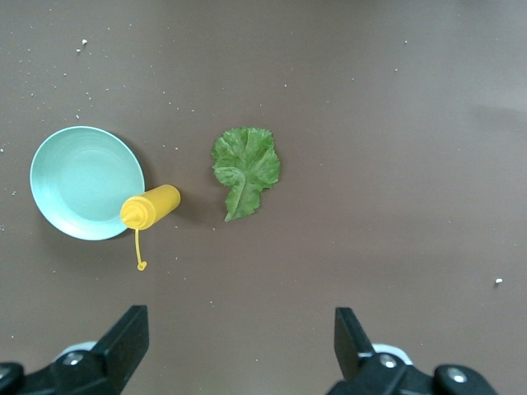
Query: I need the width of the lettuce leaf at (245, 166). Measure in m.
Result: 0.110 meters
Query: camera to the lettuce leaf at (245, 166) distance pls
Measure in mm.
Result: 549 millimeters
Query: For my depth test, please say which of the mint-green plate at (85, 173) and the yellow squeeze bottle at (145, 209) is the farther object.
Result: The mint-green plate
